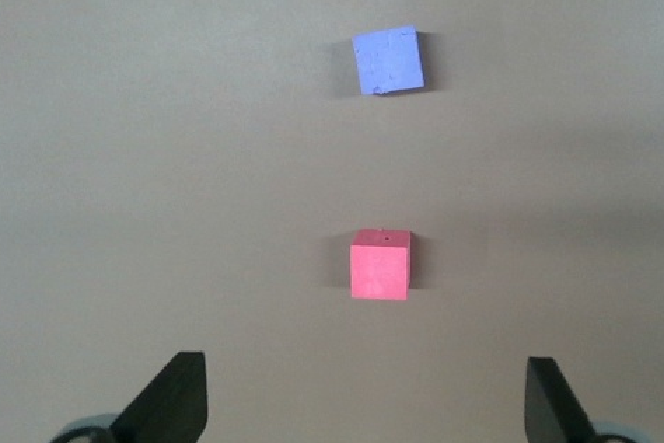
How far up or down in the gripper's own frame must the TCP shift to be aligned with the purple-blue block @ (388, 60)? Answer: up 14.8 cm
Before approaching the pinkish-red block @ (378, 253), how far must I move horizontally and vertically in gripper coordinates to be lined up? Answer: left 1.3 cm; down 4.7 cm
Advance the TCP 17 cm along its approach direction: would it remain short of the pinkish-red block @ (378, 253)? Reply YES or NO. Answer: YES
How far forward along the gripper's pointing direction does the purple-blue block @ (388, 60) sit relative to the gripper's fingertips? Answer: 38.0 cm
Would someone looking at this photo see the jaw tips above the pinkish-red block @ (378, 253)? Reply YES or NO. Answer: NO
